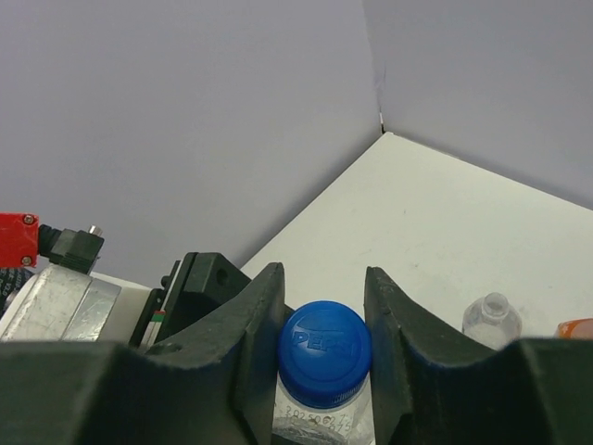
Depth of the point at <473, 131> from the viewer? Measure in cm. Close to 78.8 cm.
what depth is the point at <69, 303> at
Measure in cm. 13.1 cm from the camera.
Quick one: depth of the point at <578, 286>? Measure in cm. That's 61.7 cm.
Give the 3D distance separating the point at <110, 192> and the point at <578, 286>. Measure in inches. About 29.2 in.
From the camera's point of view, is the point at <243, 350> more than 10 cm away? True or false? False
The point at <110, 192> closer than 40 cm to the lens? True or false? False
